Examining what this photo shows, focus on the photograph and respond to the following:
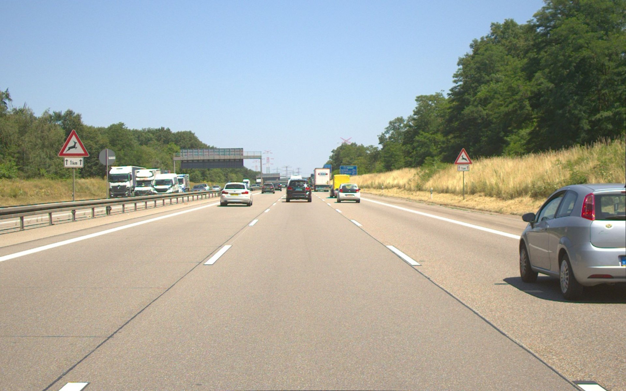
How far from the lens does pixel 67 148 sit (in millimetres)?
43121

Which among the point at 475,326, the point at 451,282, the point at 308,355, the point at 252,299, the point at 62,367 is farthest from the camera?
the point at 451,282

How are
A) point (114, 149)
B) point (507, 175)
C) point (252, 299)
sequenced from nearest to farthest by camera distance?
point (252, 299)
point (114, 149)
point (507, 175)

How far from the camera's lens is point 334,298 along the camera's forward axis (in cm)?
1423

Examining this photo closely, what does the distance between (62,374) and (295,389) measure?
6.24 feet

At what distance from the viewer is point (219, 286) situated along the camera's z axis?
1575 centimetres

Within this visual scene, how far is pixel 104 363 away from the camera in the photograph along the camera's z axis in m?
9.24

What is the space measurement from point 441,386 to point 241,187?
5825 cm

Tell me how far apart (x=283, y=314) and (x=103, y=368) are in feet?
12.3

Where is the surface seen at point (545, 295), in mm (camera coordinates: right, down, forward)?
(3105, 1369, 14753)

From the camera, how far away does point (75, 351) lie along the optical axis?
9752mm

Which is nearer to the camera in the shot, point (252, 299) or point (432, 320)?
point (432, 320)

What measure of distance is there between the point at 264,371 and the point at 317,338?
2000 mm

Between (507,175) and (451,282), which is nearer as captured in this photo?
(451,282)

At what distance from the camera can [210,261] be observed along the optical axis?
2030 centimetres

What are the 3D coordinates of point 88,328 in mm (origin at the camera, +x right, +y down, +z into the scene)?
(-2256, 1383, 11326)

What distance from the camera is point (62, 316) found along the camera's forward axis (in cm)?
1220

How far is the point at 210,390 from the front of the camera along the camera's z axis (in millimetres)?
7952

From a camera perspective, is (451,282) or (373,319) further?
(451,282)

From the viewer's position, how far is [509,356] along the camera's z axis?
9694 mm

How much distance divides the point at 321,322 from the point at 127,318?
2122 millimetres

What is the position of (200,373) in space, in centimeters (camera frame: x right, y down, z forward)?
(-87, 142, 878)

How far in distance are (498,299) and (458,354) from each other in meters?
4.66
